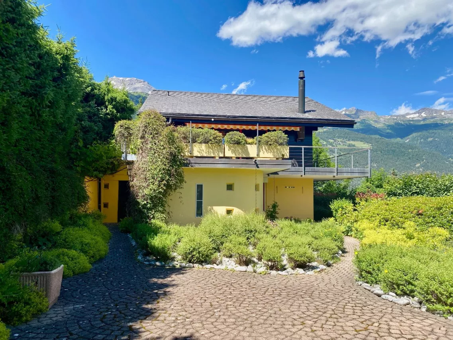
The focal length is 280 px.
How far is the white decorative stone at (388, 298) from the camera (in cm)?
594.9
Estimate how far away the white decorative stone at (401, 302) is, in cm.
565.6
